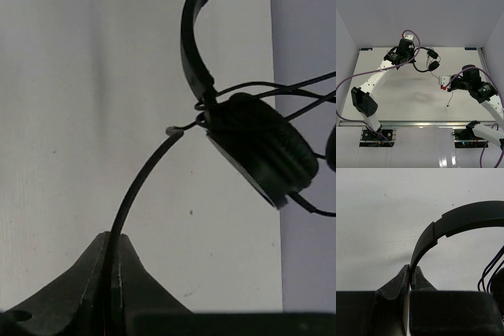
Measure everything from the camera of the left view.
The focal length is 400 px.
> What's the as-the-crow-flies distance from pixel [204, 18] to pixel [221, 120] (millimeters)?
Somewhere around 411 mm.
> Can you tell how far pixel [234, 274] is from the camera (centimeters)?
Around 61.1 cm.
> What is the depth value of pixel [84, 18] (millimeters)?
Pixel [84, 18] sits about 457 mm away.
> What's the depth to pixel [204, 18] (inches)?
Looks like 23.6 in.
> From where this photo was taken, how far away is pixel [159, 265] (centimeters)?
Around 51.1 cm.
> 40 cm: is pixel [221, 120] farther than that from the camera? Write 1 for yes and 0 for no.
0
